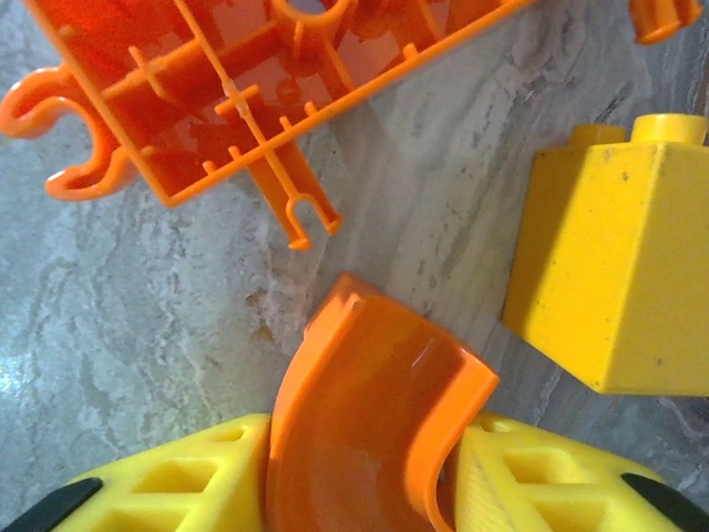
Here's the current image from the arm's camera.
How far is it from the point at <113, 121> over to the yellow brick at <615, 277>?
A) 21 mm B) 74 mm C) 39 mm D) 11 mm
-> B
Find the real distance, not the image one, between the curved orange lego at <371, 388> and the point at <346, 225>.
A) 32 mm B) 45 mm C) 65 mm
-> A
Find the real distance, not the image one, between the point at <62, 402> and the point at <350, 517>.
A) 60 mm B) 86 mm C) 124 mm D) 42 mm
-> A
